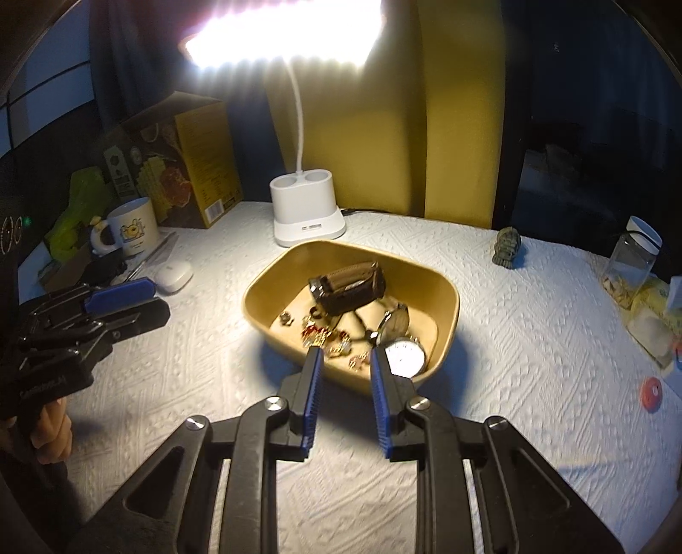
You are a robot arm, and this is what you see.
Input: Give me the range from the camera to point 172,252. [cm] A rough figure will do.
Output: 37 cm
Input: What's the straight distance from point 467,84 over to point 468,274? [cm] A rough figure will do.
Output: 23 cm
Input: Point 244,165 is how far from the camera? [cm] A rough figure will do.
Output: 45 cm
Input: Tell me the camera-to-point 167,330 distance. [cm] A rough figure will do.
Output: 25 cm
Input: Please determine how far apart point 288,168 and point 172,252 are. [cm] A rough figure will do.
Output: 26 cm
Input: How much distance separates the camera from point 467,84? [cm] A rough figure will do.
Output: 21 cm
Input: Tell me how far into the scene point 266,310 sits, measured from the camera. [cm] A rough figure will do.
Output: 24 cm
